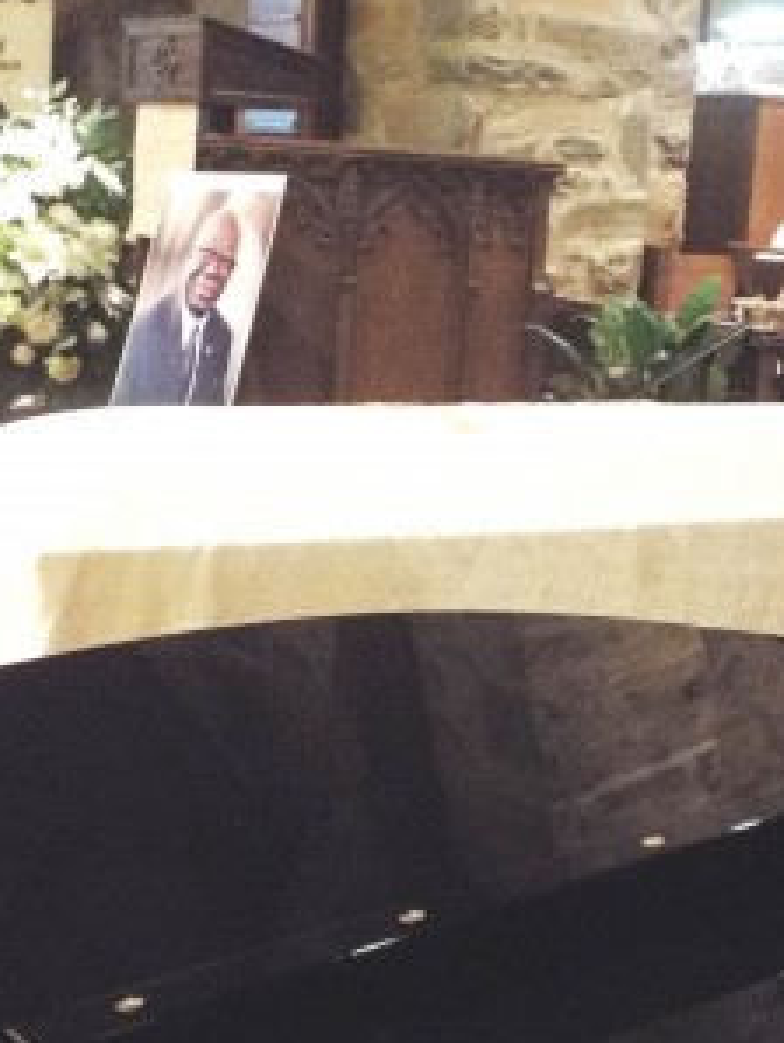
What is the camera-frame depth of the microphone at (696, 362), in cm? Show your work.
Edges: (644, 399), (744, 325)
True span across the line of sight: about 28.5 cm
Span in the image = sqrt((744 - 644)^2 + (399 - 325)^2) = 124 px
Focal length: about 2050 px
Distance = focal length * true span / span in the image = 2050 * 28.5 / 124 = 471.2 cm
